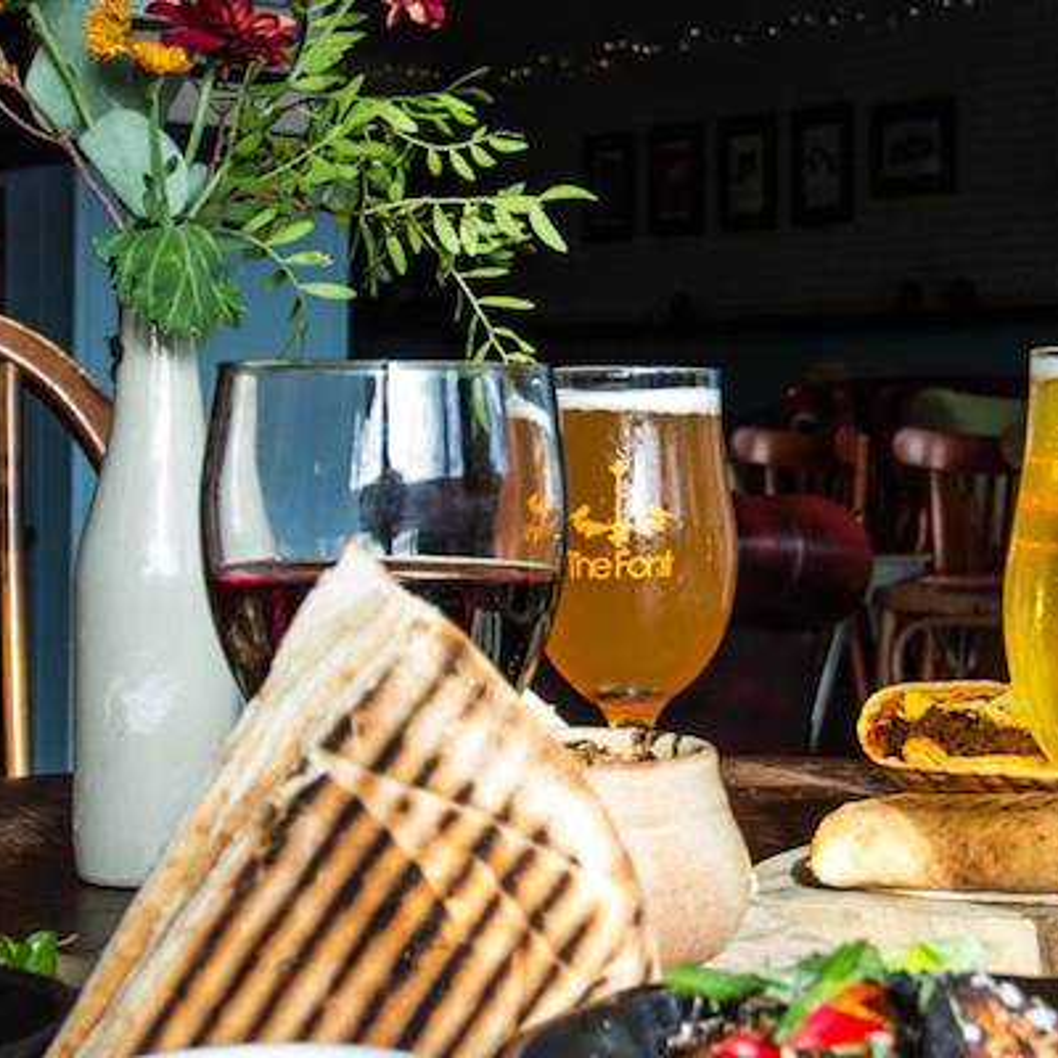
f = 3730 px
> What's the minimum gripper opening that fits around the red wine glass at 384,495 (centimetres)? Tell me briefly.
Approximately 10 centimetres.
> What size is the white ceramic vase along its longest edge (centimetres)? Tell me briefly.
That's around 19 centimetres.
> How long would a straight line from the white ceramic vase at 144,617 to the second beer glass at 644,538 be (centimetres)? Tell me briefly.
Approximately 17 centimetres.
